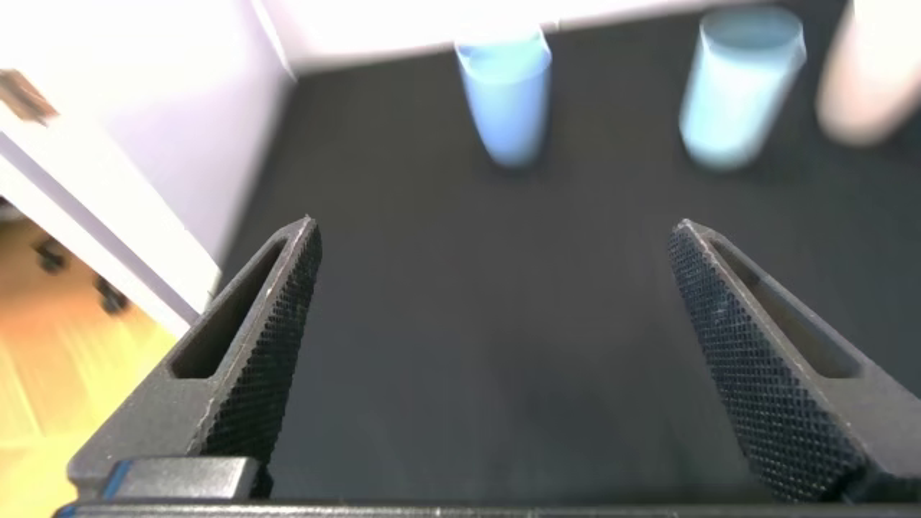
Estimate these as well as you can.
Input: What's the end-to-end length of the blue cup at (505,94) in centimeters?
Output: about 13 cm
Input: teleop here, will the blue cup at (505,94) fit between the pads at 3.4 cm open?
Output: nope
Input: Find the distance between the blue cup at (505,94) and the camera. I need it in centimeters.
Output: about 40 cm
Input: Estimate how far from the lens the cream cup at (878,72) is. I need it in centimeters.
Output: about 36 cm
Input: Between the cream cup at (878,72) and the teal cup at (738,84), how far is it in centimeters?
Output: about 11 cm
